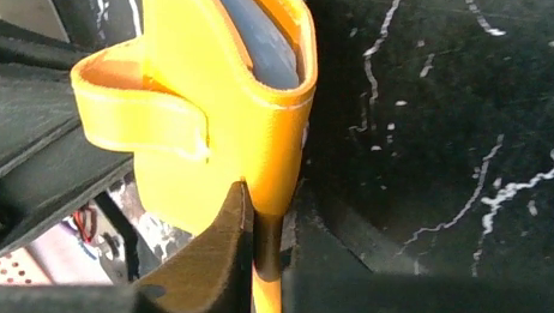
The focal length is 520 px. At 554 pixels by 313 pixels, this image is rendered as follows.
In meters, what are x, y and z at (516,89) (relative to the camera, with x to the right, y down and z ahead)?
(0.046, -0.013, 0.097)

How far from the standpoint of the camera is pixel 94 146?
6.60 inches

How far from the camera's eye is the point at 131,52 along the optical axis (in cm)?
15.5

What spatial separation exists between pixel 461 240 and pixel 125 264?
11.22 inches

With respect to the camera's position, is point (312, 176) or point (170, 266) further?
point (312, 176)

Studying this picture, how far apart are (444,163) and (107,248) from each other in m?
0.315

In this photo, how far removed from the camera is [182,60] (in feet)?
0.441

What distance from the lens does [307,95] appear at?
0.105 m

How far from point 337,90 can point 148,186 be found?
75 millimetres

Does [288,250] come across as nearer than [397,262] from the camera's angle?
Yes

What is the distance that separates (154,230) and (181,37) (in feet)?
0.618

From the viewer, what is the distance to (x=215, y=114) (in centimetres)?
13.1

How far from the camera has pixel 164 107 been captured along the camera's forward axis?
5.66 inches

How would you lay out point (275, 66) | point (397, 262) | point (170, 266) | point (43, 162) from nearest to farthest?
point (170, 266)
point (275, 66)
point (397, 262)
point (43, 162)

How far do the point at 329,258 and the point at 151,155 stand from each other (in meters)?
0.089

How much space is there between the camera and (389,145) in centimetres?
13.0

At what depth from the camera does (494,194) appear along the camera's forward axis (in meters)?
0.112

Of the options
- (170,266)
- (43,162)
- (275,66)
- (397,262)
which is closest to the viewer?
(170,266)

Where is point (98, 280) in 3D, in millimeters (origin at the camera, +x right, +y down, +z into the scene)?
(-155, 108, 467)

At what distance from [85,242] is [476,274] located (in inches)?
14.84

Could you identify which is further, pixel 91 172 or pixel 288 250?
pixel 91 172

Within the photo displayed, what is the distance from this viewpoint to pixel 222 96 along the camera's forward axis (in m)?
0.121

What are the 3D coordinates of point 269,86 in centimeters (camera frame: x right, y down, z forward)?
(-0.2, -1.5, 11.1)
